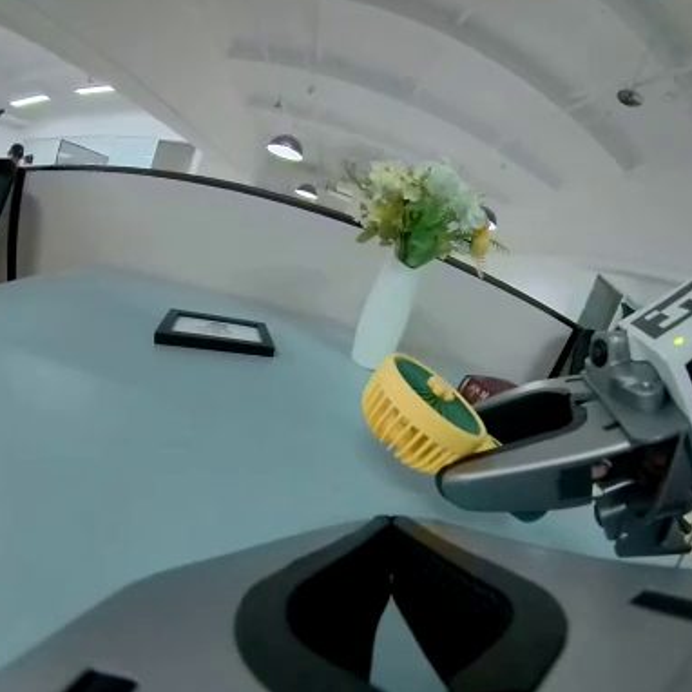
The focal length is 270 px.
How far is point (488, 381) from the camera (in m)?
0.484
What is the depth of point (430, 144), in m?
3.463
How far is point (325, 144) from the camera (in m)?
3.956
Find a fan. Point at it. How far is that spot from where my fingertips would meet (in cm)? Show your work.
Where the fingertips would meet: pixel (404, 509), depth ≈ 11.0 cm
Fan: pixel (419, 410), depth ≈ 13.2 cm
Ahead = object depth − fingertip depth = 13.2 − 11.0 = 2.2 cm
Right of the fingertips ≈ 0.8 cm
Down from the fingertips ≈ -4.0 cm
Straight-line distance = √(ahead² + right² + down²) = √(2.2² + 0.8² + (-4.0)²) = 4.6 cm
